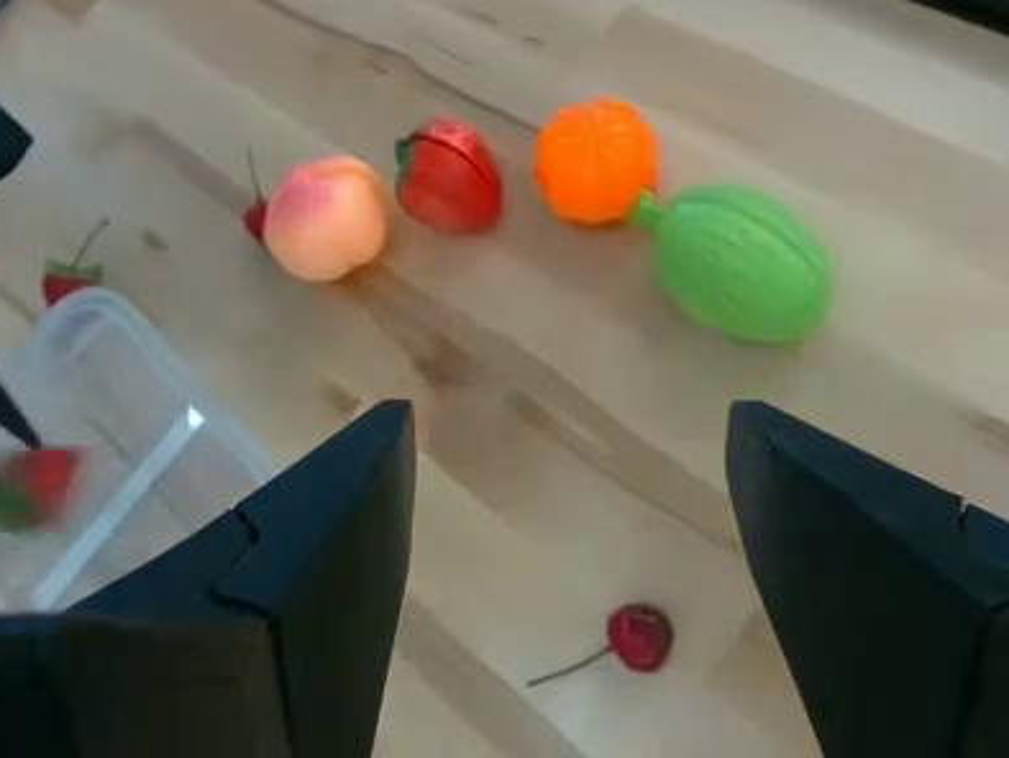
From the viewpoint of someone facing the lens, which side is the green fruit seen at (741, 262) on when compared to the red strawberry seen at (70, 275), left or right?

left

Would pushing the green fruit seen at (741, 262) to the left, as seen from the camera, move it toward the red strawberry seen at (70, 275)?

yes

